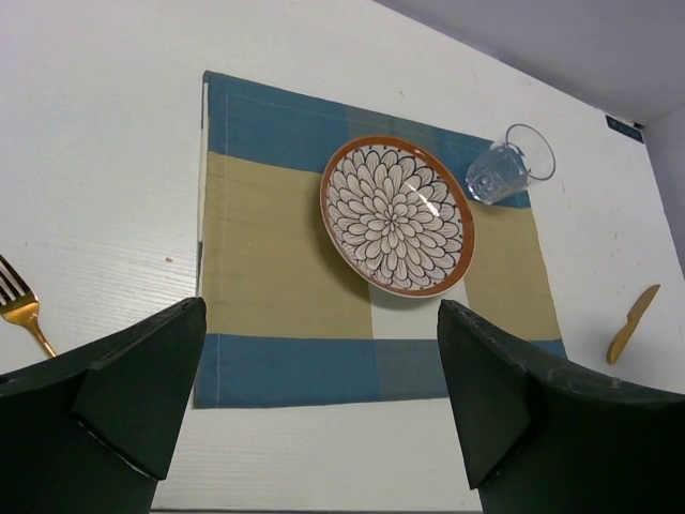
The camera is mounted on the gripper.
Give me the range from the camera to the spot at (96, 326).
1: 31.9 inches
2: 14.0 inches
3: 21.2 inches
2: 14.0 inches
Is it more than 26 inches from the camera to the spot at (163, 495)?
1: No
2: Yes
1: No
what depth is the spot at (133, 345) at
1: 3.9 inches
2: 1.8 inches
1: 3.9 inches
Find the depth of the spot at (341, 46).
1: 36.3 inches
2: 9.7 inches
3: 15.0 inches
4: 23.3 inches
4: 23.3 inches
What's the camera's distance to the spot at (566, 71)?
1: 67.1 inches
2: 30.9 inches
2: 30.9 inches
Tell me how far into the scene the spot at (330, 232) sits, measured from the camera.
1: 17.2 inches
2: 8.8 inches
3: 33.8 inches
1: 17.2 inches
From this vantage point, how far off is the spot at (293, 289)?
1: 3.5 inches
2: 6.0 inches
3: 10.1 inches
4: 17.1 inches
4: 17.1 inches
